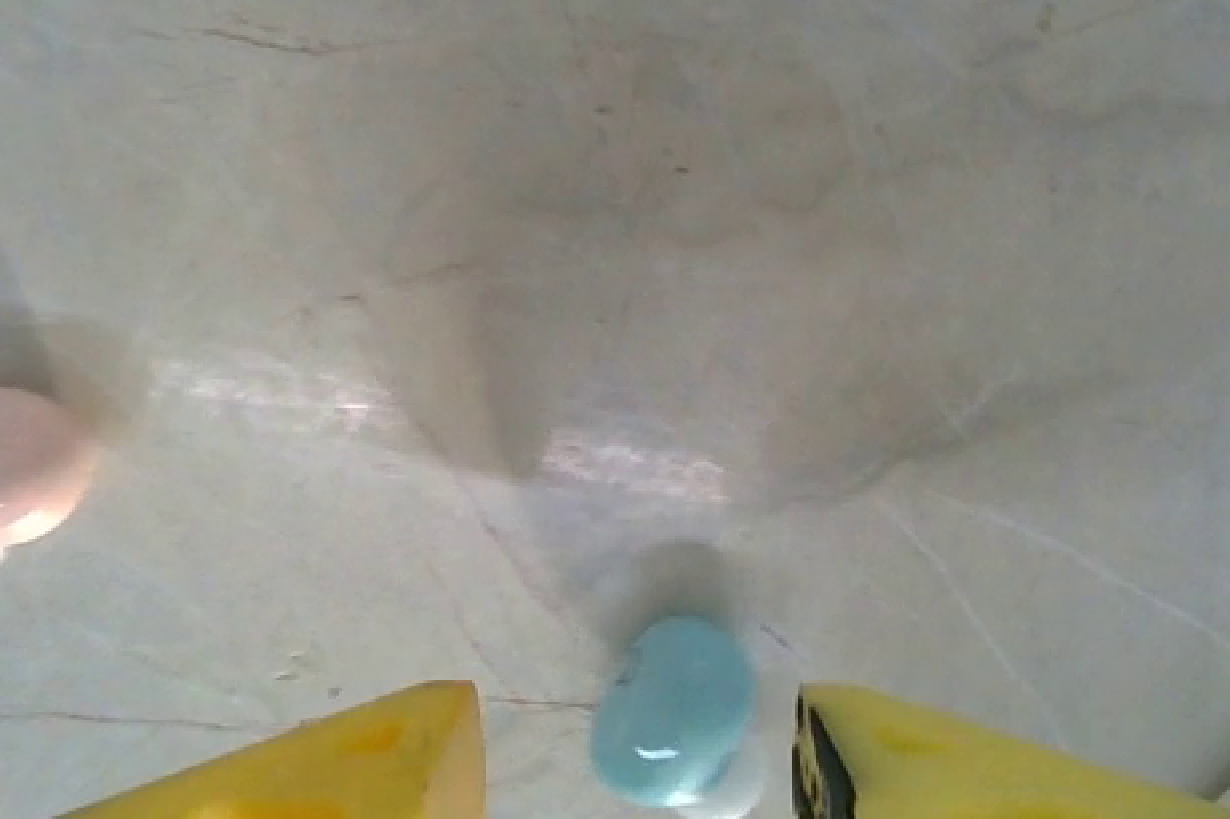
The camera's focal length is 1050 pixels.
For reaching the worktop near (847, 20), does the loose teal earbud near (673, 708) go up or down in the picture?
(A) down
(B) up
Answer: (B) up
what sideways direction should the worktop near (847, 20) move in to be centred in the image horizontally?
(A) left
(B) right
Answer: (A) left
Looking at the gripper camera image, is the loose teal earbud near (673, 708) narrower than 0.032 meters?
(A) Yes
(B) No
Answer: (A) Yes
